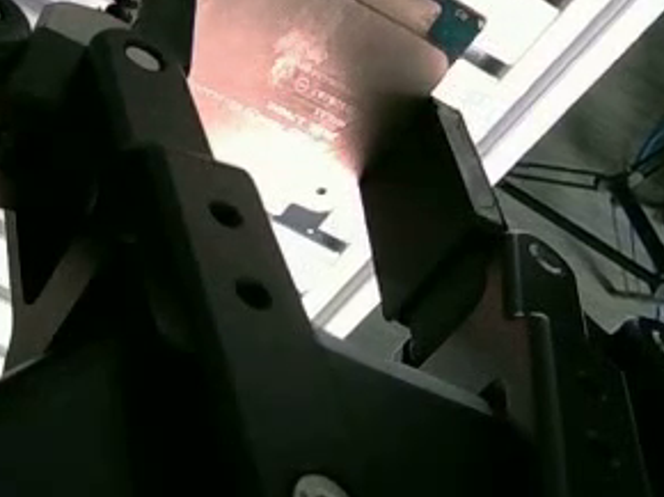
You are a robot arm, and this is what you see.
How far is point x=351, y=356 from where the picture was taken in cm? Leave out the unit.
9
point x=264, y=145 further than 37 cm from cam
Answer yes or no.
no
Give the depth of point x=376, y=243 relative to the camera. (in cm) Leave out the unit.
15
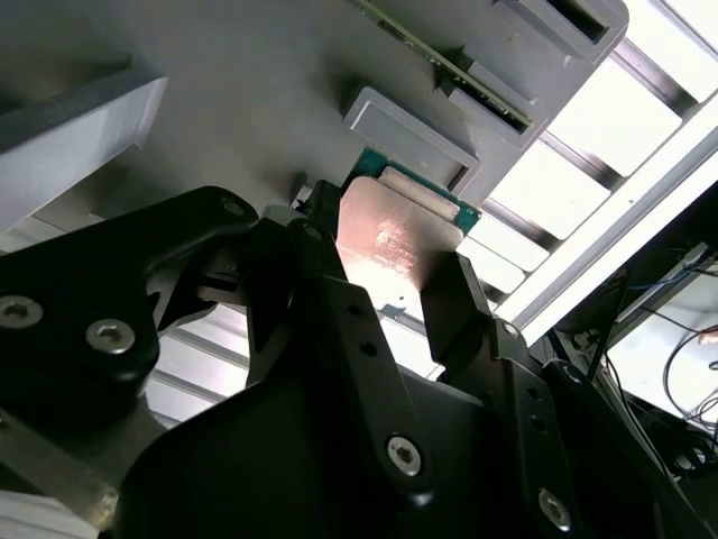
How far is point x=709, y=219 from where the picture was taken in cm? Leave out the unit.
90
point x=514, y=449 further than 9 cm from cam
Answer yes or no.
no
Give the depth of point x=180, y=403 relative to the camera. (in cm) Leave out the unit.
29
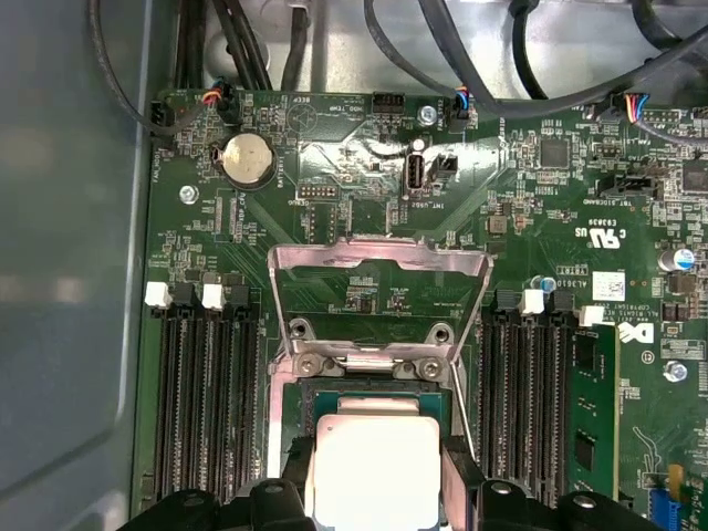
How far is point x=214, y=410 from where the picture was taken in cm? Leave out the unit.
17
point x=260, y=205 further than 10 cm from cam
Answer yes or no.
yes
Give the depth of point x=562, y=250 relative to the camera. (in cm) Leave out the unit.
17
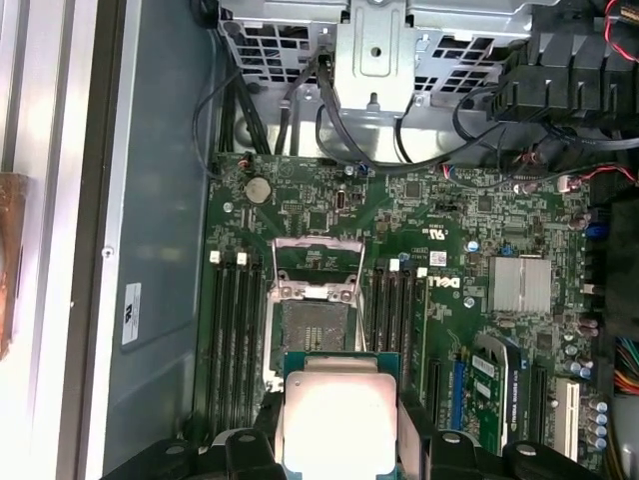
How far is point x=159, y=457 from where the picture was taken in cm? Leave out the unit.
10
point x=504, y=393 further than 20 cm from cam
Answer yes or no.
yes
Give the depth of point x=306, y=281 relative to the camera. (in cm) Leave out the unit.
30
